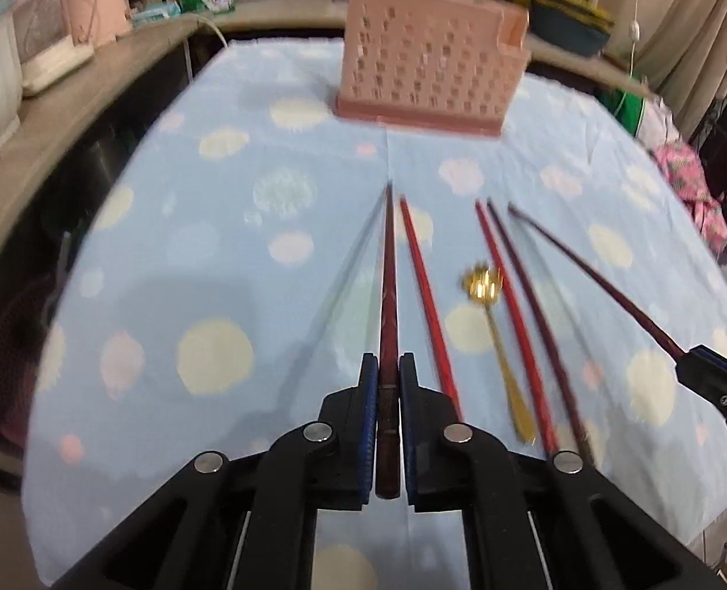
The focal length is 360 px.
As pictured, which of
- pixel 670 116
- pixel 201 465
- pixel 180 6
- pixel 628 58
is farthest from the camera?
pixel 628 58

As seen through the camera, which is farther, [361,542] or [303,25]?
[303,25]

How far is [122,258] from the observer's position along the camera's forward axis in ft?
0.710

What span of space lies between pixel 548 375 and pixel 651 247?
8.60 inches

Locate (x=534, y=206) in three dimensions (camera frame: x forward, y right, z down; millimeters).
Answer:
(283, 151, -78)

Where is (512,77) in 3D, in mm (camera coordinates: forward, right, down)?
(287, 147, -218)

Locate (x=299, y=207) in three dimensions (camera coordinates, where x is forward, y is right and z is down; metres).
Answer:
(0.255, -0.048, -0.064)

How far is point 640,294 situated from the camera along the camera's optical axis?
0.242 meters

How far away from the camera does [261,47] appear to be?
43.5 centimetres

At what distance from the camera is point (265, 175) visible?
27.0cm

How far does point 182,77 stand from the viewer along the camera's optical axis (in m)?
0.561

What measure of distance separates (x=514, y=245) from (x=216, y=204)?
23.1cm

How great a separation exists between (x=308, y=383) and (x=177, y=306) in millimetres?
97

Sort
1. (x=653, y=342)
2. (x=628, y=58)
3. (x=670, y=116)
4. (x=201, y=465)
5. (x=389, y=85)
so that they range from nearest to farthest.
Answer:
(x=201, y=465) → (x=653, y=342) → (x=389, y=85) → (x=670, y=116) → (x=628, y=58)

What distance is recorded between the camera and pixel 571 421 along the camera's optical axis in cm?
18.3

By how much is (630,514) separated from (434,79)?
0.346 m

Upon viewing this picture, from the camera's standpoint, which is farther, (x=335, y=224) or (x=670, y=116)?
(x=670, y=116)

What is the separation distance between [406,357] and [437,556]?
116 mm

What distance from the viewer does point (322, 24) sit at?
523mm

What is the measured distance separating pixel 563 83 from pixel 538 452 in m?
0.877

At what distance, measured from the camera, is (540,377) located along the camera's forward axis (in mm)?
197

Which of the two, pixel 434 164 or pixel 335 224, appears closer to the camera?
pixel 335 224

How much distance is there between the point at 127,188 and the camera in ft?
0.831
